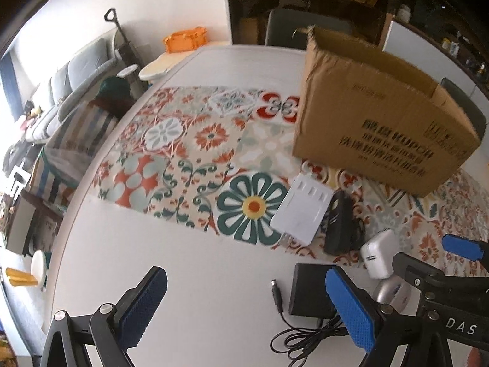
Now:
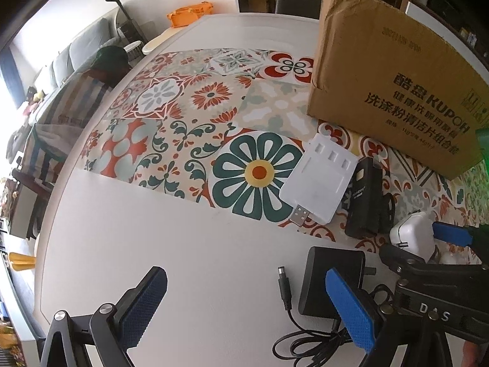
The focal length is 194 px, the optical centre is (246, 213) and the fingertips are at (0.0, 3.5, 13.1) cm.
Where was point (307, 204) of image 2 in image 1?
[292, 230]
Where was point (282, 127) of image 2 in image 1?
[271, 166]
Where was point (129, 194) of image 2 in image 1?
[143, 222]
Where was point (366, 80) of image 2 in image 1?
[339, 127]
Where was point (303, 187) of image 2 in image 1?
[288, 217]
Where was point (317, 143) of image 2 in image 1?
[300, 181]
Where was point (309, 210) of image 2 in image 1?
[293, 236]
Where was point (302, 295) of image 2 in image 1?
[291, 300]
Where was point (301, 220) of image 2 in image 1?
[287, 243]
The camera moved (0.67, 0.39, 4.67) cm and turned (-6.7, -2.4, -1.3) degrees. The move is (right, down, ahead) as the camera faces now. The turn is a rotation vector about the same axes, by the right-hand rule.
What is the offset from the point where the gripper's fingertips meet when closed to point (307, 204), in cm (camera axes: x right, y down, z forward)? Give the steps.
Match in image 1: (292, 230)
Lens distortion: small
Corrected for the turn = (292, 230) rotated by (6.7, 2.4, 1.3) degrees = (300, 208)
Shift in x = 300 - 307 = -7 px, too small to triangulate
Depth ≈ 14.7 cm
Right of the camera ≈ 4.8 cm
Down from the camera ≈ -0.7 cm
From the fingertips = (right, down, depth) - fingertips = (4.8, -0.7, 14.7) - (0.0, 3.5, 13.1) = (4.8, -4.2, 1.6) cm
Is that point where the fingertips would close? no
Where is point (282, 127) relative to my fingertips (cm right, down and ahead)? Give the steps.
Match in image 1: (271, 166)
Lens distortion: too large to triangulate
Depth ≈ 19.0 cm
Right of the camera ≈ 3.8 cm
Down from the camera ≈ -9.2 cm
From the fingertips = (right, down, depth) - fingertips = (3.8, -9.2, 19.0) - (0.0, 3.5, 13.1) = (3.8, -12.7, 5.9) cm
Is that point where the fingertips would close? no
